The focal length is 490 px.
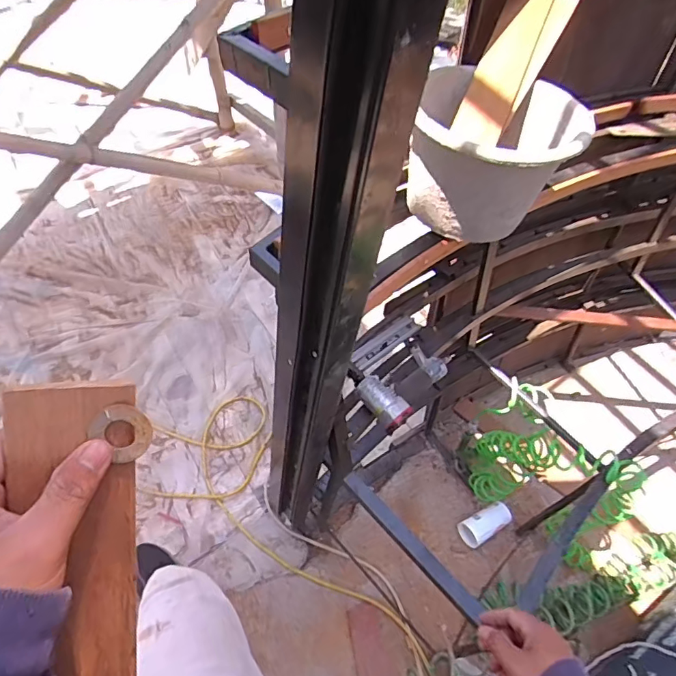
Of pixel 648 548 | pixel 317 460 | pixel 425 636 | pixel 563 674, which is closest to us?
pixel 563 674

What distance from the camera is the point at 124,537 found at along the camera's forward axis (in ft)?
0.949

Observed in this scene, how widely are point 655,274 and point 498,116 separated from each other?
127.1 cm

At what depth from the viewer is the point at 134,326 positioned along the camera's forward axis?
1.587 metres

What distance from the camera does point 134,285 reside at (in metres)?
1.690

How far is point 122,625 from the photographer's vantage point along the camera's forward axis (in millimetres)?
297

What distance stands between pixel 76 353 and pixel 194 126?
4.349ft

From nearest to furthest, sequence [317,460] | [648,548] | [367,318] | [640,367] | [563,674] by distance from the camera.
[563,674]
[317,460]
[367,318]
[648,548]
[640,367]

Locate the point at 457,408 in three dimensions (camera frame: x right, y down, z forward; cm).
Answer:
(36.3, 21.5, 151.9)

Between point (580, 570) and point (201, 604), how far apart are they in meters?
1.074

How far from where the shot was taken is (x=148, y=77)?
1449mm

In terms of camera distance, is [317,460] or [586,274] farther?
[586,274]

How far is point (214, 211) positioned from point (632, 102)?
4.679 feet

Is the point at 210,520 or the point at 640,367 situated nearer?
the point at 210,520

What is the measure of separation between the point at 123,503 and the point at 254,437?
3.819ft

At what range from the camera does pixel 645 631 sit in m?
1.058

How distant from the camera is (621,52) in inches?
40.85

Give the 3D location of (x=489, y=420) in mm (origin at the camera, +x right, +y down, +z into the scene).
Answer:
(430, 237, 1429)

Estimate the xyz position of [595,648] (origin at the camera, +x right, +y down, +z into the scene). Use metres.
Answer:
(0.580, 0.702, 1.146)

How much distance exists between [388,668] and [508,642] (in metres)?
0.740

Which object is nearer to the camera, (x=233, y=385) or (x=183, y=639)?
(x=183, y=639)

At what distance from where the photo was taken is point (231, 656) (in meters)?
0.546

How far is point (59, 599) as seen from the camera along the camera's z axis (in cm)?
24.0
